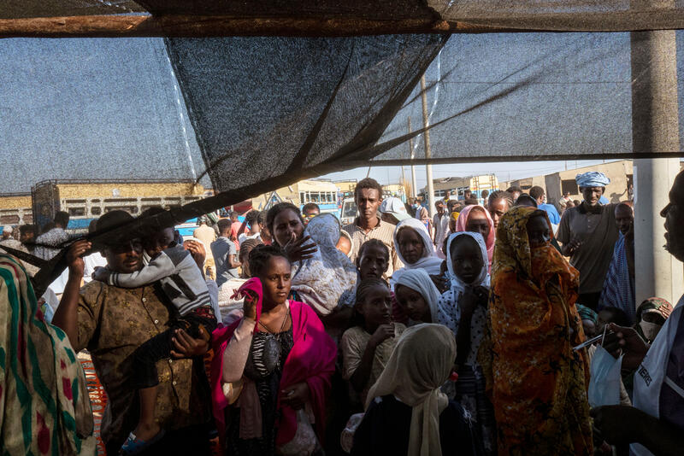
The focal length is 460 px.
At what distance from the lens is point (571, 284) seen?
2678 millimetres

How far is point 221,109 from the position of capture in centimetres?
158

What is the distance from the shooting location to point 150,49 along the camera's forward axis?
1512mm

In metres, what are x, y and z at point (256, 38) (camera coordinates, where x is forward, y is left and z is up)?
(1.56, 0.29, 0.64)

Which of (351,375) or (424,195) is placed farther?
(424,195)

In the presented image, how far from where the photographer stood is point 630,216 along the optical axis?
4.75 m

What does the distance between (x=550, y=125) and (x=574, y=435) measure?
6.02ft

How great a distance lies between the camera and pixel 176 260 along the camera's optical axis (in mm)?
2551

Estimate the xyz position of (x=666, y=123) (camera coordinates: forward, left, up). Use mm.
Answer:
(1675, -1174, 379)

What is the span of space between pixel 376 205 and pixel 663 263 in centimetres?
255

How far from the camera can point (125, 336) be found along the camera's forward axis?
2.42 meters

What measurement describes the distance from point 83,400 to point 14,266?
573 mm

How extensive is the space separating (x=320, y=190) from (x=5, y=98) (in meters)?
13.1

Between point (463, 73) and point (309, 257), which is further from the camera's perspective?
point (309, 257)

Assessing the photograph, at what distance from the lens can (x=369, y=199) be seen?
14.6 ft

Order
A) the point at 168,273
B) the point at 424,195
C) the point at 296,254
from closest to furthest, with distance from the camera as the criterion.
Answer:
the point at 168,273
the point at 296,254
the point at 424,195

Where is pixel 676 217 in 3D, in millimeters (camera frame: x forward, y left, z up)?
(1741, -1259, 40)

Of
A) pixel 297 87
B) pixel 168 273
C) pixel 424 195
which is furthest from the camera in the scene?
pixel 424 195

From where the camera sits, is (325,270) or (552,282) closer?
(552,282)

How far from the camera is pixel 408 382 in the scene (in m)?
2.19

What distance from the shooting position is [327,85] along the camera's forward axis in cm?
162

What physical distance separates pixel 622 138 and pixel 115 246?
1904mm

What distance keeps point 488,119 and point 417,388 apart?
126 cm
